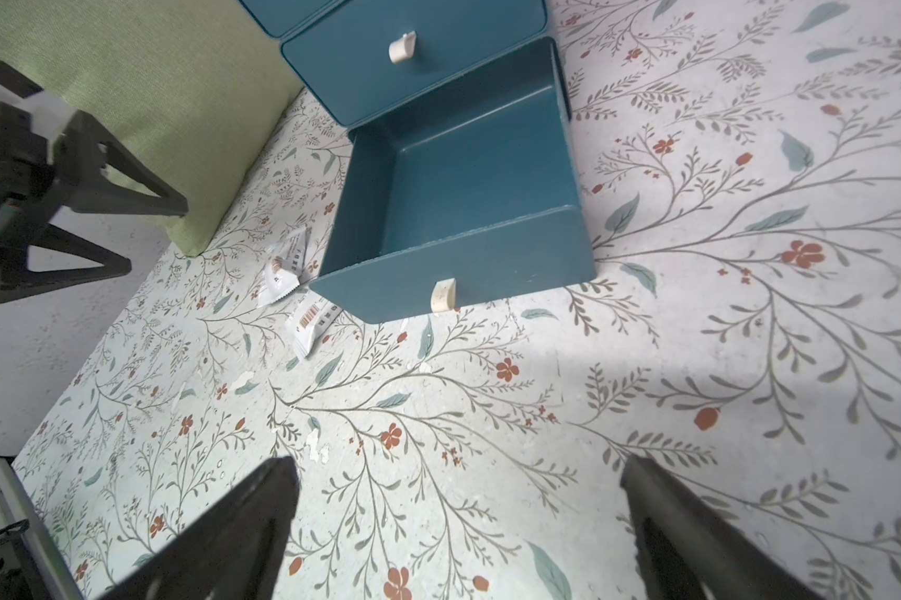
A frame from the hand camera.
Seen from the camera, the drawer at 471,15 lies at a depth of 9 in.
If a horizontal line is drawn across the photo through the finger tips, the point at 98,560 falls below it.
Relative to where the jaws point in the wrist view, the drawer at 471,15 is 5 in up.
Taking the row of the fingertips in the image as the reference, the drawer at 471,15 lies above it.
